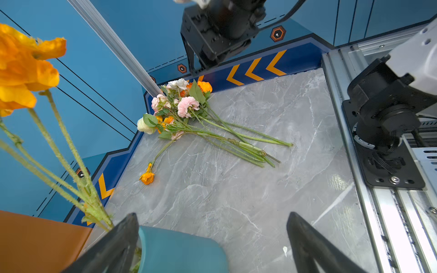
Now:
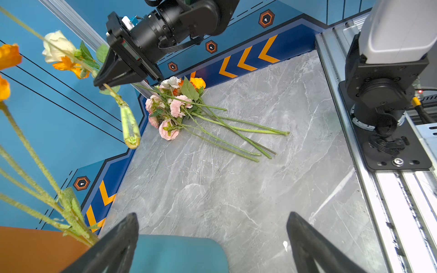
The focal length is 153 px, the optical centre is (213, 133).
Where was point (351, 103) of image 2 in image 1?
[353, 121]
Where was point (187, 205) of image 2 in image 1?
[189, 205]
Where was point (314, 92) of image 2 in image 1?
[318, 108]
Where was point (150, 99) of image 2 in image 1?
[157, 98]
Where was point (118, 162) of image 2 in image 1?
[119, 157]
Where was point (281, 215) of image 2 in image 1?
[282, 221]
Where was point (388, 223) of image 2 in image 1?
[382, 236]
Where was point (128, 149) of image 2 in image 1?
[130, 145]
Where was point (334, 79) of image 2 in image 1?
[338, 98]
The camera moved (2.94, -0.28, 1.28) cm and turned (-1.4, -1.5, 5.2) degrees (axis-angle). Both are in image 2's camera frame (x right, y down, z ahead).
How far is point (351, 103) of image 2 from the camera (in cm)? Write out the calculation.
Same point in image 1: (353, 121)
Lens distortion: small
Without the rotation = (353, 121) rotated by (1.4, 1.5, -5.2) degrees = (359, 104)
Disparity in x = 359 − 351 = 8 px, too small to triangulate
Depth ≈ 31.4 cm
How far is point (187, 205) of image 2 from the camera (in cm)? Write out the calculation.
Same point in image 1: (189, 205)
Lens distortion: small, but non-square pixels can throw off triangulation
Depth ≈ 40.1 cm
